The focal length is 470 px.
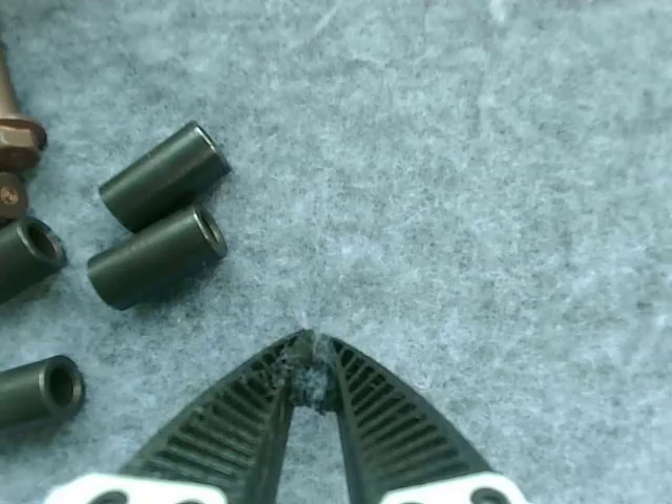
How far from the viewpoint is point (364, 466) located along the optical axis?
8.3cm

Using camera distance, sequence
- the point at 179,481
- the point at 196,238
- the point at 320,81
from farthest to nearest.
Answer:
the point at 320,81 > the point at 196,238 > the point at 179,481

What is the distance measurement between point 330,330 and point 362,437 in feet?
0.162

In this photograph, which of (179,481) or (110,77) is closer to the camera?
(179,481)

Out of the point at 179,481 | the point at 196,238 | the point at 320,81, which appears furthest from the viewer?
the point at 320,81

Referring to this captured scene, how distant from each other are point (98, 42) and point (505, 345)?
160 millimetres

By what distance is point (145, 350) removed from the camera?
0.140m

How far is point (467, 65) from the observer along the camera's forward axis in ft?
0.481

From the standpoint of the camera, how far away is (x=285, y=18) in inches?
6.02

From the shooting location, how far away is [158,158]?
0.133 metres

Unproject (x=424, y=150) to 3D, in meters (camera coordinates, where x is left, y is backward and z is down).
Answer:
(-0.023, -0.144, -0.031)

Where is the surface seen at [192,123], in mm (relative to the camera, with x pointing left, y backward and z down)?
(44, -135, -37)

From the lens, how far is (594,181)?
0.139 m

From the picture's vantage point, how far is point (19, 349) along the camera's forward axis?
0.469 ft

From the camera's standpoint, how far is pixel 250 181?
0.478 ft

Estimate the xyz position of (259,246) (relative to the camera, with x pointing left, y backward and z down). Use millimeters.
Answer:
(27, -143, -2)

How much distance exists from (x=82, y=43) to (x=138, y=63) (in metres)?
0.021

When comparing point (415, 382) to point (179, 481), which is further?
point (415, 382)

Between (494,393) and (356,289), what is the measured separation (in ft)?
0.158

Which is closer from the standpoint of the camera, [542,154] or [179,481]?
[179,481]

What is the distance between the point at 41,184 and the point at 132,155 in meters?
0.030

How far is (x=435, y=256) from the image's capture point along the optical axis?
0.139 m

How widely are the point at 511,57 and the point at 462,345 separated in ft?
0.293
